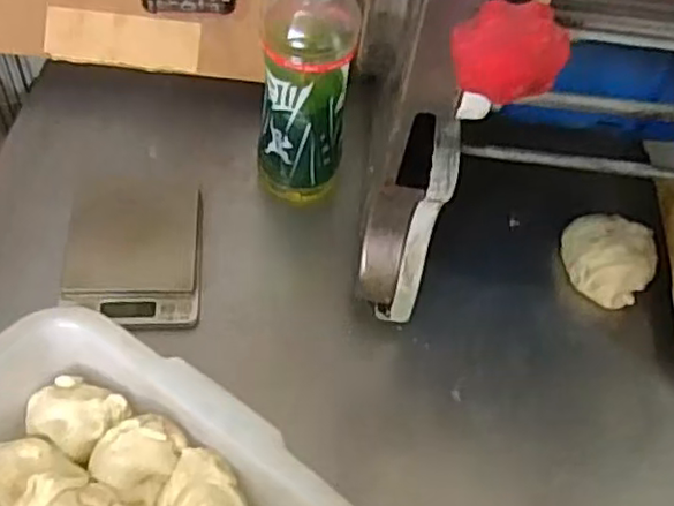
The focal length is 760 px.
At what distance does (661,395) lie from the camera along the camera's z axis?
1.926ft

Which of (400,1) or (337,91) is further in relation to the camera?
(337,91)

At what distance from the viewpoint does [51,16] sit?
0.664 m

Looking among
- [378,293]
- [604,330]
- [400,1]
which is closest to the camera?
[400,1]

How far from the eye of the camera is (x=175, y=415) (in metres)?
0.467

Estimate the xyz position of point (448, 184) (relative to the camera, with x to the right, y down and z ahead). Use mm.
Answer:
(64, -40, 448)

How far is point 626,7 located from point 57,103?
0.514 m

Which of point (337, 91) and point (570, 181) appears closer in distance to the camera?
point (337, 91)

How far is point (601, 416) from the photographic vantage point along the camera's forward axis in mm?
583

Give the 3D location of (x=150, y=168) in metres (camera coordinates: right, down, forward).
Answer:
(-0.163, -0.073, 0.654)

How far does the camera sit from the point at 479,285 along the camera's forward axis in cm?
62.2

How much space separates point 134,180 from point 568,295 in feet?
1.215

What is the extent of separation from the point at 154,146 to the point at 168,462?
0.312 metres

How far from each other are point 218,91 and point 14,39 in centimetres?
19.0

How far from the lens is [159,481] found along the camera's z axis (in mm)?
466

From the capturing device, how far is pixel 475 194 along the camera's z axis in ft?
2.171

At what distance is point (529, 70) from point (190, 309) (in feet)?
1.128

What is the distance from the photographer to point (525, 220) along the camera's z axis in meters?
0.662

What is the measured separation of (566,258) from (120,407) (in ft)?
1.204

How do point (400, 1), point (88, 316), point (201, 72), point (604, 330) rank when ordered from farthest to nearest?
point (201, 72)
point (604, 330)
point (88, 316)
point (400, 1)

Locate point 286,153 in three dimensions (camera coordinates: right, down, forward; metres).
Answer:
(-0.041, -0.079, 0.606)

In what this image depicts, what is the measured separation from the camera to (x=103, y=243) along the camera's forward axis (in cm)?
60.3

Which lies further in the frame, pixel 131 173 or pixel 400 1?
pixel 131 173
